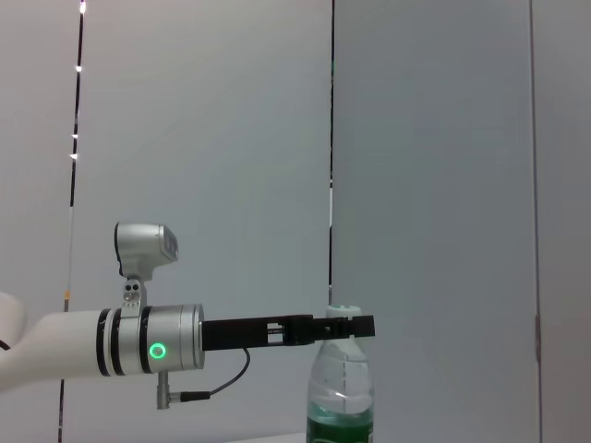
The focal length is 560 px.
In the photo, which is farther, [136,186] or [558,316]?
[136,186]

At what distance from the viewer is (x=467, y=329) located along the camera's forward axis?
667mm

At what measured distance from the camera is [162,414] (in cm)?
82.1

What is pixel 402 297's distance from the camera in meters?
0.772

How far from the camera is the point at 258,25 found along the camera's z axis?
2.972ft

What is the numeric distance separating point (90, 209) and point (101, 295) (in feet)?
0.399

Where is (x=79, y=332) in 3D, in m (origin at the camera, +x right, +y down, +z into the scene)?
(-0.174, 0.086, 0.444)

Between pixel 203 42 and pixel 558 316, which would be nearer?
pixel 558 316

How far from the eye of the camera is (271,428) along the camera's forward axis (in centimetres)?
88.3

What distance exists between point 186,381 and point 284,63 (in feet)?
1.722

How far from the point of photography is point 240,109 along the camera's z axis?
0.886m

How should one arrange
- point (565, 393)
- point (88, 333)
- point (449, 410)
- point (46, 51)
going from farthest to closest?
point (46, 51) → point (449, 410) → point (565, 393) → point (88, 333)

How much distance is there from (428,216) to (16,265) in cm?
54.7

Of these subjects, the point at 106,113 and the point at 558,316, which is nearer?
the point at 558,316

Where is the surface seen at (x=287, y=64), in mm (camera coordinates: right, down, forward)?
(-23, -262, 922)

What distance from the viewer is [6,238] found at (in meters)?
0.741

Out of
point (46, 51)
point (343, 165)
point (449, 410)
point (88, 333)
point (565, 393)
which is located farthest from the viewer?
point (343, 165)

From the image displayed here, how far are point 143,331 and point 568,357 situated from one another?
1.319 feet

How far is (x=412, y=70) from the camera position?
77.5 centimetres

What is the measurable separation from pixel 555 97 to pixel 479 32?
0.473ft

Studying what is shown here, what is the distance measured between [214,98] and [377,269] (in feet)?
1.192

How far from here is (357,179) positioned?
0.880m

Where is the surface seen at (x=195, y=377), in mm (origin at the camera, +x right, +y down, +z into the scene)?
(-158, 229, 835)
